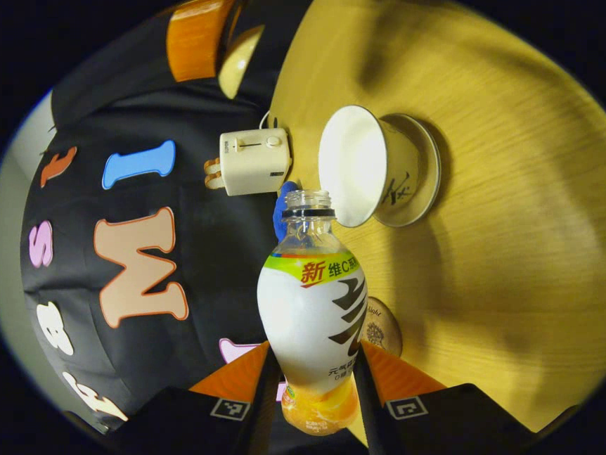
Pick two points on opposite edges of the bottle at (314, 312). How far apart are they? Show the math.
True size ≈ 5.1 cm
Edge pixels: (259, 312), (365, 312)
Apparent size = 365 − 259 = 106 px
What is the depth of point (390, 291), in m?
0.215
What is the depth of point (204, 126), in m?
0.581
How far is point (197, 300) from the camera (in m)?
0.555
